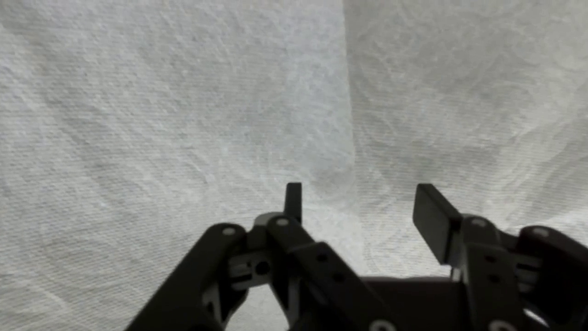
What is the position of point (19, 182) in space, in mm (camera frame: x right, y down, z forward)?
(-106, 6, 130)

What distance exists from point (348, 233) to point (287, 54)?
9.5 centimetres

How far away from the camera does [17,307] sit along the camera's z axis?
0.137 m

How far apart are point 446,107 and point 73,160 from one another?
0.551 ft

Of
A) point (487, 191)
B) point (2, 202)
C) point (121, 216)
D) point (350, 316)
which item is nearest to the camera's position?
point (350, 316)

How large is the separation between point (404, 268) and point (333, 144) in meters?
0.083

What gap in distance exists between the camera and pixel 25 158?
12.9 centimetres

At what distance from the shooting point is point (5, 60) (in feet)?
0.388

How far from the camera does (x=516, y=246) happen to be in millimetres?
118

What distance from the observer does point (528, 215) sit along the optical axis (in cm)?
18.4

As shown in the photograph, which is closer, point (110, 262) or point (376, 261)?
point (110, 262)

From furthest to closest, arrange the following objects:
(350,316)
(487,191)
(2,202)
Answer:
(487,191) > (2,202) > (350,316)

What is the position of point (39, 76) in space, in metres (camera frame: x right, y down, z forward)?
(-0.094, -0.033, 0.124)

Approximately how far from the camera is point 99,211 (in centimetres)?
14.7

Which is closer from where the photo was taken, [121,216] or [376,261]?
[121,216]

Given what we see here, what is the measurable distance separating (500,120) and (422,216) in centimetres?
6.5

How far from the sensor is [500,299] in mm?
78

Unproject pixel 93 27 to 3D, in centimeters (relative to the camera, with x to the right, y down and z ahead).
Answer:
(-7.5, -5.2, 12.6)

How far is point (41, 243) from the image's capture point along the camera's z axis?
0.138 meters

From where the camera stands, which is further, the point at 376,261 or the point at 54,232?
the point at 376,261

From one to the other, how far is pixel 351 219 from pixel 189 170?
8.4 centimetres

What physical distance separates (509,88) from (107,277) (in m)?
0.213

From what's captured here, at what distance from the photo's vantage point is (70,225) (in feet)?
0.468
